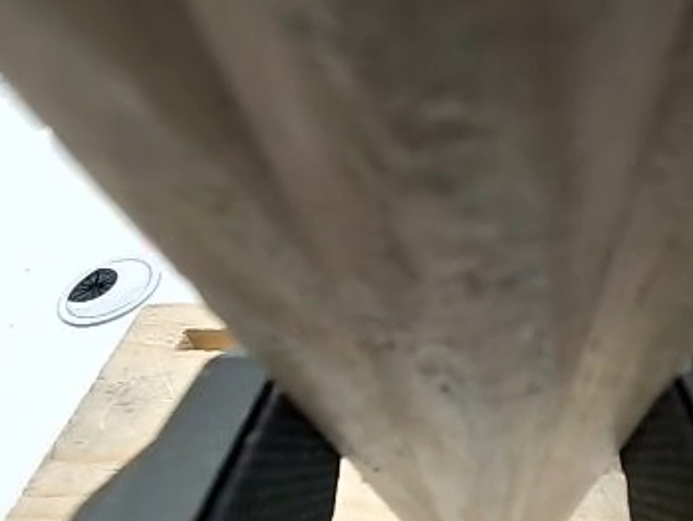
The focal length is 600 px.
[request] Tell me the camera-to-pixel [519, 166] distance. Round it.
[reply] around 4 cm
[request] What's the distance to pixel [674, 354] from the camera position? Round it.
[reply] around 6 cm
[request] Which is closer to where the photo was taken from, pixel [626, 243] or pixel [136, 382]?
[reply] pixel [626, 243]
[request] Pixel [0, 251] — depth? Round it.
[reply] around 36 cm
